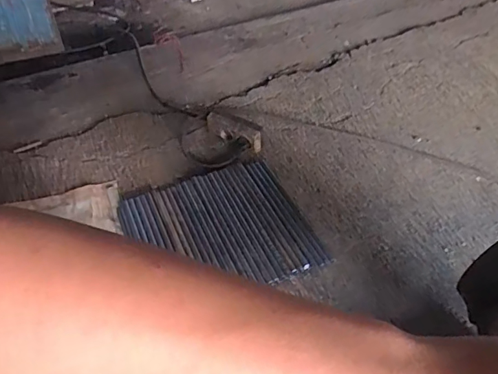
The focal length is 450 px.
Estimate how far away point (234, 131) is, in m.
1.01
